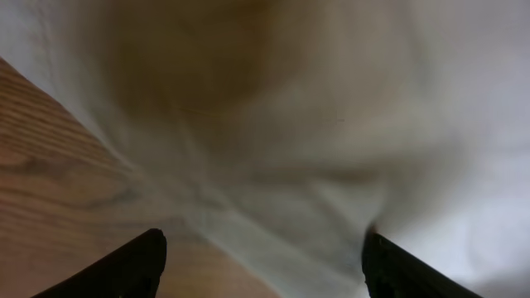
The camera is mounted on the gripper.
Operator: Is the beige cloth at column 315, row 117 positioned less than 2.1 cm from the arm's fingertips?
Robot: Nope.
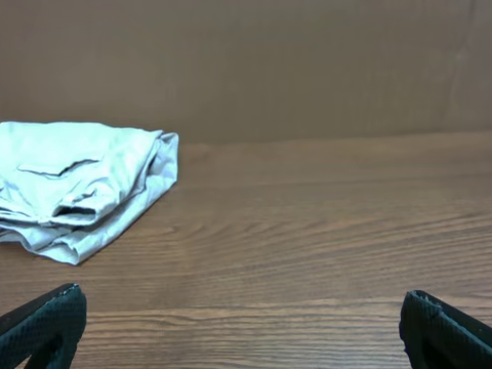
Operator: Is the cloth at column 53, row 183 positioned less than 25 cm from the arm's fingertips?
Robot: Nope.
